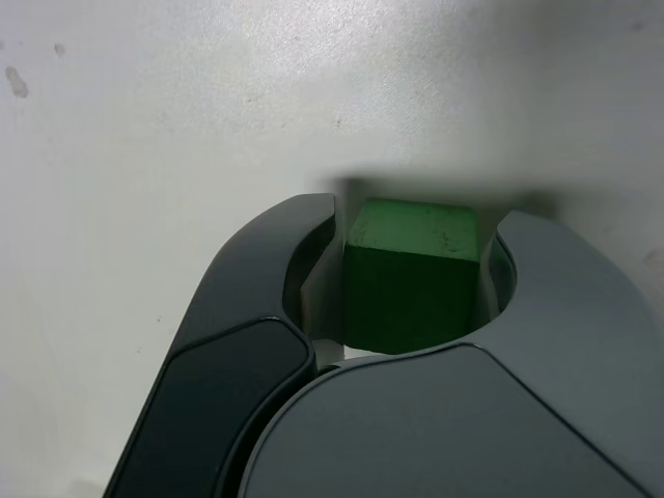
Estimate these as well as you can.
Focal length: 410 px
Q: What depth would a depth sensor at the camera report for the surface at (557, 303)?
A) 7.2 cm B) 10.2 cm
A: A
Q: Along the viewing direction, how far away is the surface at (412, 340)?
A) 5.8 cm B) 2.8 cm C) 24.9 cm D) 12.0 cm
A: D
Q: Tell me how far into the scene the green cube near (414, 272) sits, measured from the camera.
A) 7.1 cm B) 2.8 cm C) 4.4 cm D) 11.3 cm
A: D
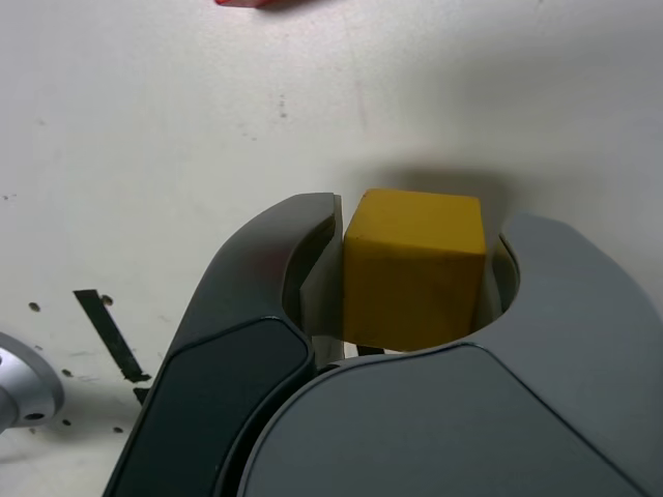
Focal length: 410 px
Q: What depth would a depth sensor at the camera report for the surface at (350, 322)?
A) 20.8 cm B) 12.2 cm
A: B
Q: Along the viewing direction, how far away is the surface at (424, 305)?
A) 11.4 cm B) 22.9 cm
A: A
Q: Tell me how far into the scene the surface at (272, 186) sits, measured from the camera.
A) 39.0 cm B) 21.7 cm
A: B
